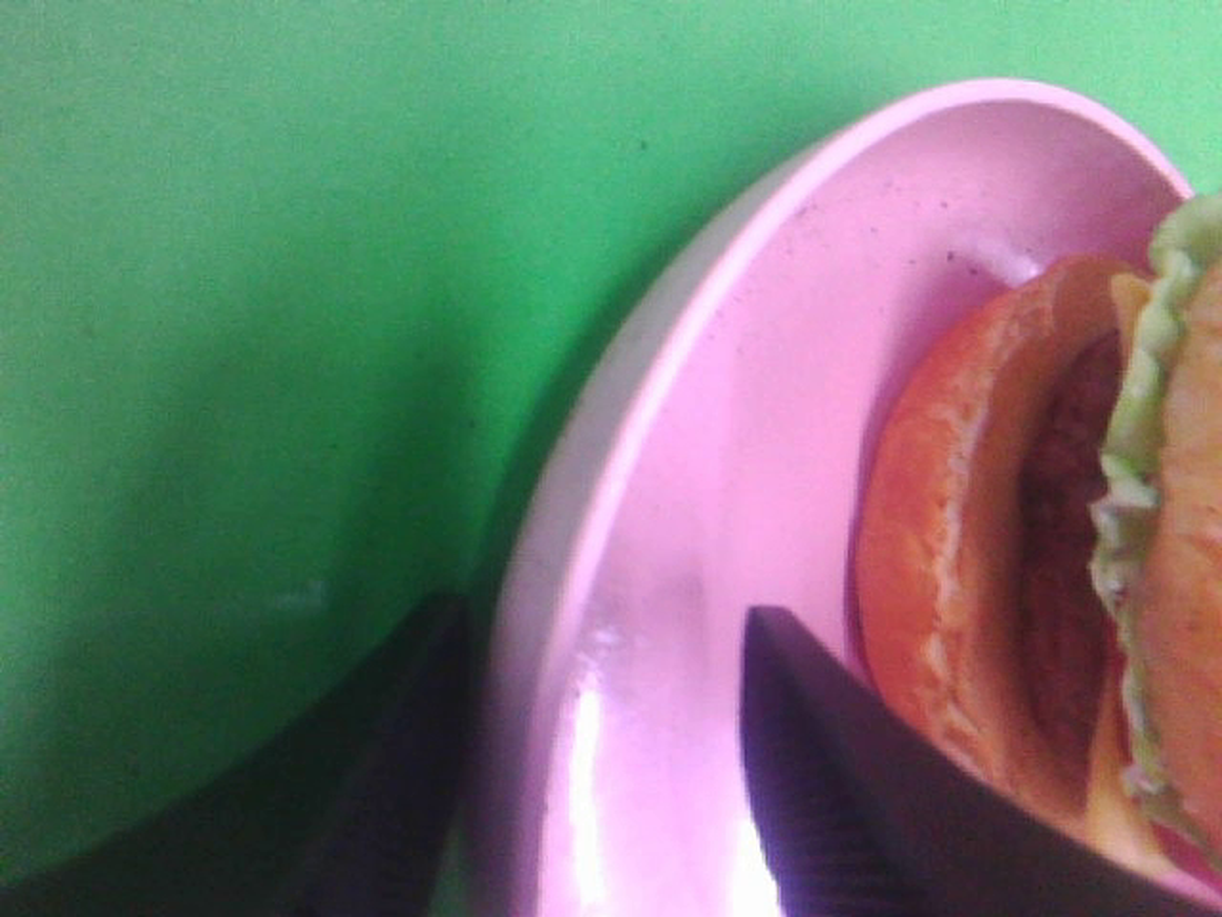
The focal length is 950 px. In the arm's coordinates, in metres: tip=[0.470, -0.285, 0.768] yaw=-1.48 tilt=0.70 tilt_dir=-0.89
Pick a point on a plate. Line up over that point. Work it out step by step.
Plate: pixel (697, 495)
Where the gripper would land: (602, 668)
Offset right in the image ≈ 0.018 m
Offset up in the image ≈ 0.021 m
Image right, in the arm's axes = (cos(yaw), sin(yaw)) = (cos(-1.48), sin(-1.48)) = (0.091, -0.996)
Image up, in the arm's axes = (-sin(yaw), cos(yaw)) = (0.996, 0.091)
Move = offset right × image right + offset up × image up = 0.018 × (0.091, -0.996) + 0.021 × (0.996, 0.091) = (0.023, -0.016) m
Goal = tip + move = (0.470, -0.285) + (0.023, -0.016) = (0.493, -0.301) m
Distance to move = √(0.023² + (-0.016)²) = 0.028 m
Lined up before moving (within 0.02 m)? 0.028 ≥ 0.02, so no
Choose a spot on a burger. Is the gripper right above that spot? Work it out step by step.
Burger: pixel (1037, 558)
Where the gripper would land: (602, 668)
Offset right in the image ≈ 0.066 m
Offset up in the image ≈ 0.011 m
Image right, in the arm's axes = (cos(yaw), sin(yaw)) = (cos(-1.48), sin(-1.48)) = (0.091, -0.996)
Image up, in the arm's axes = (-sin(yaw), cos(yaw)) = (0.996, 0.091)
Move = offset right × image right + offset up × image up = 0.066 × (0.091, -0.996) + 0.011 × (0.996, 0.091) = (0.017, -0.065) m
Goal = tip + move = (0.470, -0.285) + (0.017, -0.065) = (0.487, -0.350) m
Distance to move = √(0.017² + (-0.065)²) = 0.067 m
Lined up (within 0.02 m)? 0.067 ≥ 0.02, so no
